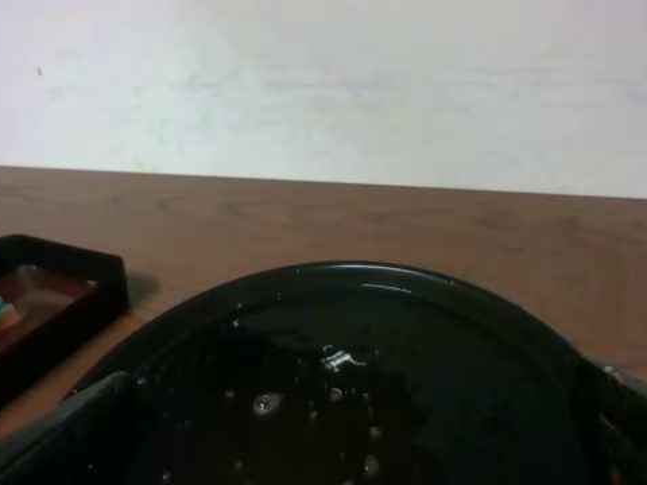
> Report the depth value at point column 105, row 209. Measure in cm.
approximately 63 cm
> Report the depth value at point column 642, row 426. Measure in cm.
approximately 7 cm
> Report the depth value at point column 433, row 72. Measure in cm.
approximately 54 cm
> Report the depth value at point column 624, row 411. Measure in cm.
approximately 7 cm
